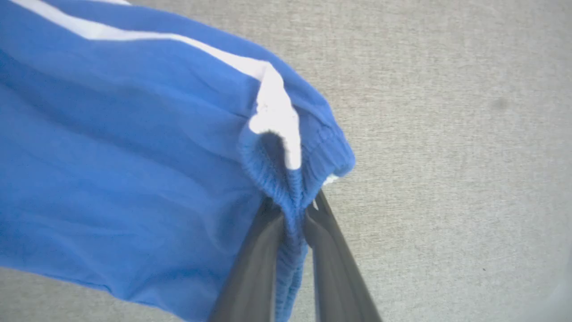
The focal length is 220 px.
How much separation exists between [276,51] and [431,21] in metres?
0.10

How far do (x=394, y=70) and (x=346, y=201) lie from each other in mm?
85

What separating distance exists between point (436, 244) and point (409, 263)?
0.03 meters

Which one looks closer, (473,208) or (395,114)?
(395,114)

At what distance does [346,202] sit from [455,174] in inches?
3.23

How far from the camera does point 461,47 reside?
0.14m

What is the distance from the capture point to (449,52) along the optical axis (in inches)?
5.41

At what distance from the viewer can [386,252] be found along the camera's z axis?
0.15 meters

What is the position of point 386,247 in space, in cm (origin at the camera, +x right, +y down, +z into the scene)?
(6.7, 5.9, 14.6)

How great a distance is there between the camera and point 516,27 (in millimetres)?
145

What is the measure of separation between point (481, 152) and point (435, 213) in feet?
0.17

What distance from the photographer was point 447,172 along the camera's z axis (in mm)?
148

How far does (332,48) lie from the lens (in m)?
0.13

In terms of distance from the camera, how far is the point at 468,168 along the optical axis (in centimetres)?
15.1

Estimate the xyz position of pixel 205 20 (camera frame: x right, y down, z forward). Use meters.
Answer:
(-0.044, -0.076, 0.118)

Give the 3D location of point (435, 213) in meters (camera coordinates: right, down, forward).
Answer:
(0.103, 0.037, 0.151)

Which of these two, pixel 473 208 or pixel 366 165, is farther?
pixel 473 208

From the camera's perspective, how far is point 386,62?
0.431ft

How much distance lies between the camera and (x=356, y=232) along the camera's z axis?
14.0cm

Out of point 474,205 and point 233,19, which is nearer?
point 233,19

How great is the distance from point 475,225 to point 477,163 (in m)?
0.05
